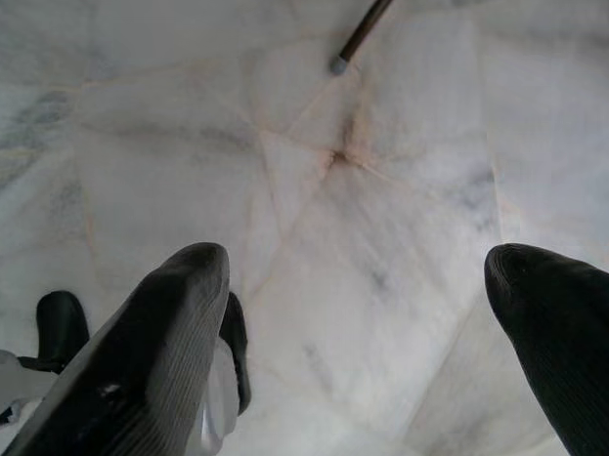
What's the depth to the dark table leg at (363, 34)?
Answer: around 59.3 cm
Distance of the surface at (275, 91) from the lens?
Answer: around 65.2 cm
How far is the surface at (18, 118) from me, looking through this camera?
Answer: around 64.2 cm
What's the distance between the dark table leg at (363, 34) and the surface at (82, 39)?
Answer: around 46.5 cm
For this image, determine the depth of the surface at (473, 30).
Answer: around 67.5 cm
